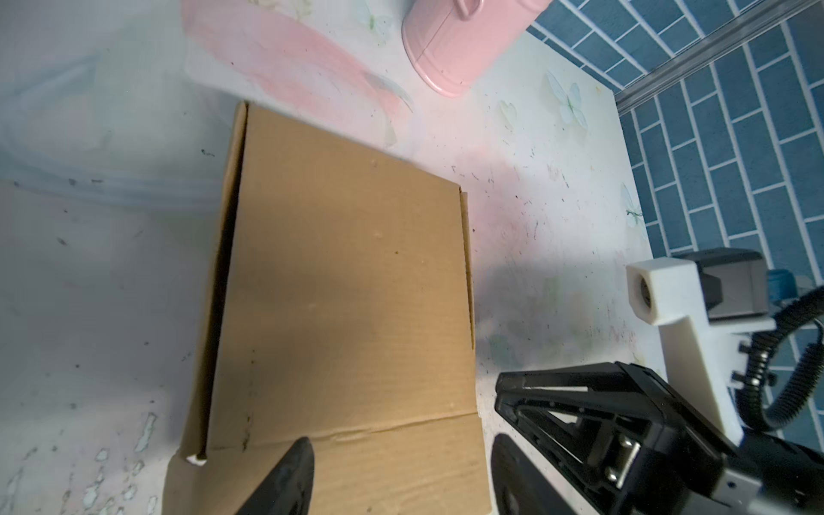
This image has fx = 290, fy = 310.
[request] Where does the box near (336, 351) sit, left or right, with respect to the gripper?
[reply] left
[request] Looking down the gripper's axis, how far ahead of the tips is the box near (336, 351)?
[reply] approx. 5.2 cm
